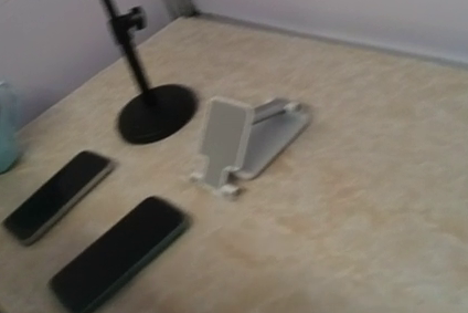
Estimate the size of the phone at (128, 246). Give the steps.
Actual span ≈ 14.7 cm
Edge pixels: (61, 304), (174, 208)
Apparent span = sqrt((174 - 61)^2 + (304 - 208)^2) = 148 px
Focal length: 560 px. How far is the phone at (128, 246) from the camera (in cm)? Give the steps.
Depth = focal length * actual span / apparent span = 560 * 14.7 / 148 = 55.6 cm
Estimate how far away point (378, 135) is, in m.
0.569
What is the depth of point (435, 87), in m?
0.598
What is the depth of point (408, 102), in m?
0.595
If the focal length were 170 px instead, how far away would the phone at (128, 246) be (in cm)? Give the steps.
Depth = focal length * actual span / apparent span = 170 * 14.7 / 148 = 16.9 cm
